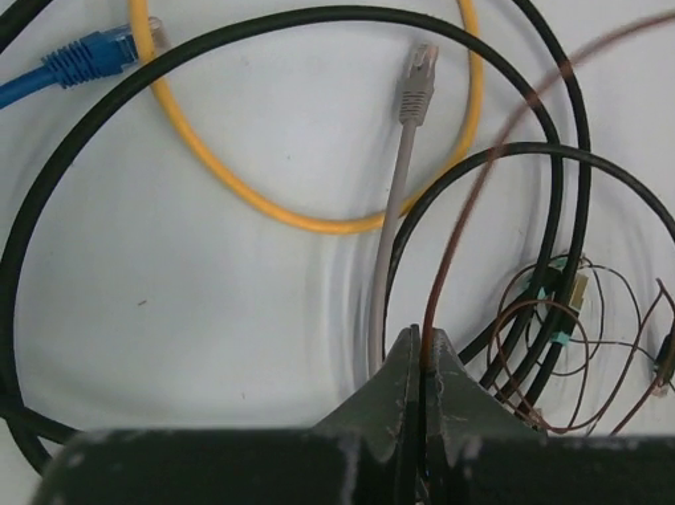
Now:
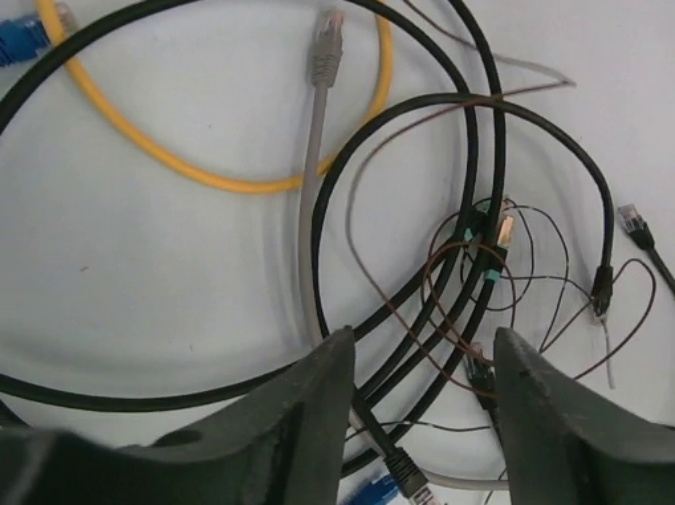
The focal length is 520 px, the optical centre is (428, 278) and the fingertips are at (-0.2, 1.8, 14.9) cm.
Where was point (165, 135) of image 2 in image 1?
[243, 164]
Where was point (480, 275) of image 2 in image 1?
[550, 336]
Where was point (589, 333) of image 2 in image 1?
[650, 404]
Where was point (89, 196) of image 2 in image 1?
[158, 226]
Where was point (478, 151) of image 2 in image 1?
[560, 205]
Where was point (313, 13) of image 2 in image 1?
[406, 46]
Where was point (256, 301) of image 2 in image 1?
[315, 348]
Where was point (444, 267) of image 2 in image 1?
[515, 325]
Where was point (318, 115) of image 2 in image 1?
[405, 156]
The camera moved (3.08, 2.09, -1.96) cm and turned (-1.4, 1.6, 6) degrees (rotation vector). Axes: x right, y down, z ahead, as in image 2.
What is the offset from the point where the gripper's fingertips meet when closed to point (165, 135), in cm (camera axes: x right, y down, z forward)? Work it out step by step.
In image 1: (243, 164)
Lens distortion: small
Corrected for the turn = (243, 164) rotated by (1.4, -1.6, -6) degrees = (214, 170)
Disparity in x = 214 - 165 = 49 px
Pixels from centre = 214 - 428 = -214 px
Depth = (focal length · move right - pixels from centre · move ahead) / disparity = (520 · 3.08 - (-214) · (-1.96)) / 49 = (1601.6 - 419.44) / 49 = 1182.16 / 49 = 24.1 cm
Right of the camera ≈ -12.4 cm
Down from the camera ≈ -6.7 cm
Offset = (right, down, depth) - fingertips = (-12.4, -6.7, 24.1) - (-0.2, 1.8, 14.9) = (-12.2, -8.5, 9.2) cm
Would closing now pinch that exact spot? no
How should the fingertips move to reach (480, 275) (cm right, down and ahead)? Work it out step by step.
In image 1: (550, 336)
Lens distortion: small
Corrected for the turn = (550, 336) rotated by (1.4, -1.6, -6) degrees = (539, 311)
Disparity in x = 539 - 480 = 59 px
Pixels from centre = 539 - 428 = 111 px
Depth = (focal length · move right - pixels from centre · move ahead) / disparity = (520 · 3.08 - 111 · (-1.96)) / 59 = (1601.6 - (-217.56)) / 59 = 1819.16 / 59 = 30.8 cm
Right of the camera = (x - centre x) · depth / focal length = (480 - 428) · 30.8 / 520 = 3.1 cm
Down from the camera = (y - centre y) · depth / focal length = (275 - 278) · 30.8 / 520 = -0.2 cm
Offset = (right, down, depth) - fingertips = (3.1, -0.2, 30.8) - (-0.2, 1.8, 14.9) = (3.3, -2.0, 15.9) cm
Would closing now pinch that exact spot? no
